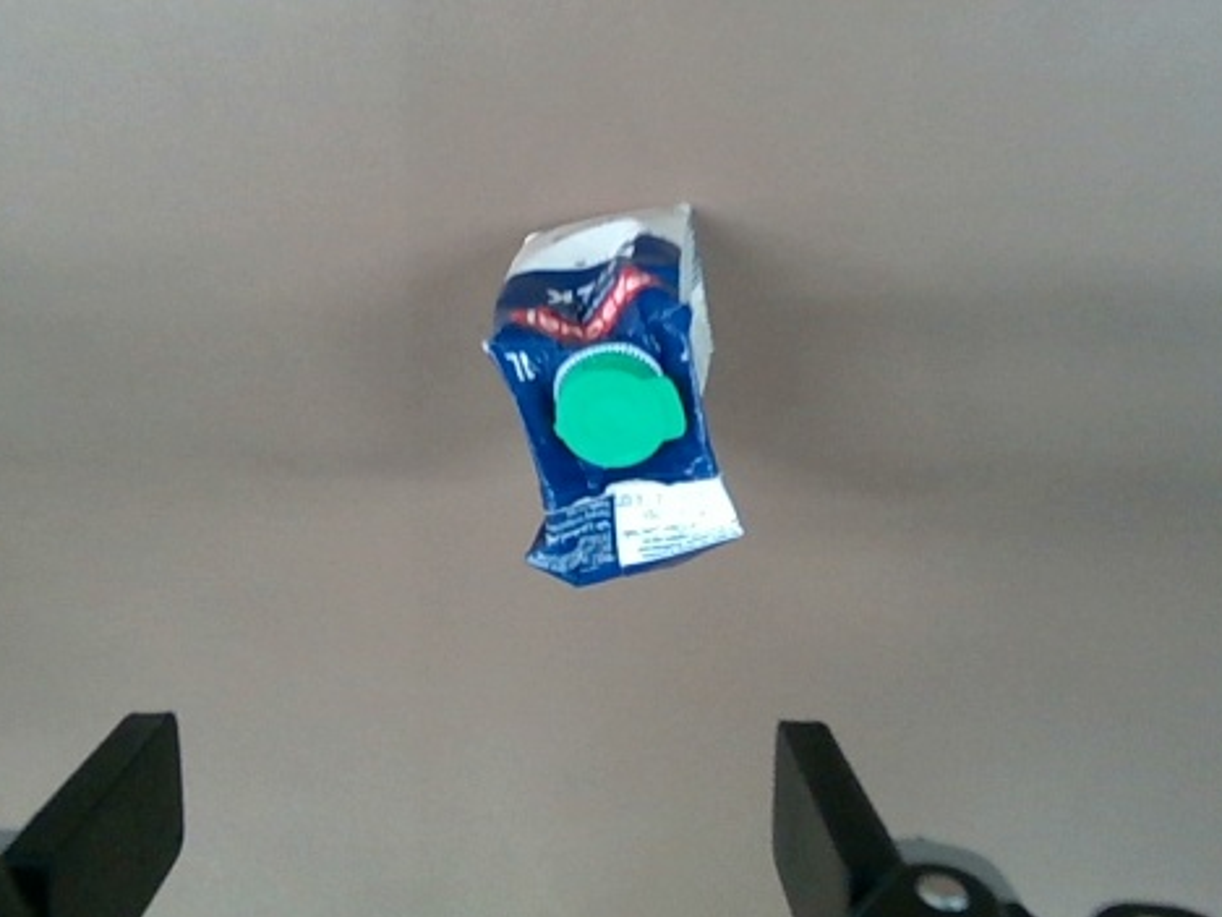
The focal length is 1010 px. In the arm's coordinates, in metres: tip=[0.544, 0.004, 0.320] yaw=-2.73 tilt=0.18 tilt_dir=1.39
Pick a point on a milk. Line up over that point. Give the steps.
Milk: pixel (614, 434)
Going straight down, the gripper lands at: (553, 484)
Gap right in the image: about 0.017 m
Gap up in the image: about 0.016 m
Image right, in the arm's axes = (cos(yaw), sin(yaw)) = (cos(-2.73), sin(-2.73)) = (-0.916, -0.400)
Image up, in the arm's axes = (-sin(yaw), cos(yaw)) = (0.400, -0.916)
Move = gap right * image right + gap up * image up = 0.017 * (-0.916, -0.400) + 0.016 * (0.400, -0.916) = (-0.009, -0.021) m
New position = tip + move = (0.544, 0.004) + (-0.009, -0.021) = (0.535, -0.017) m
Length of the move = sqrt((-0.009)^2 + (-0.021)^2) = 0.023 m
Lined up to begin with (within 0.02 m)? 0.023 >= 0.02, so no
